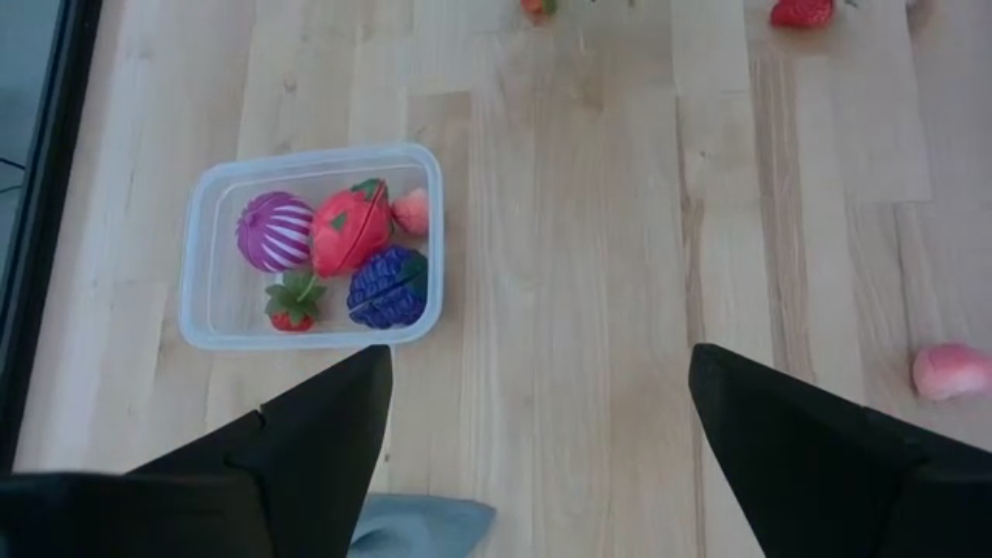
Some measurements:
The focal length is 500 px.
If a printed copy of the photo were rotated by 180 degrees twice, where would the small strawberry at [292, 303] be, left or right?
Left
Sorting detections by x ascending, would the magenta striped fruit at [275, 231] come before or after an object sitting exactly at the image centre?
Before
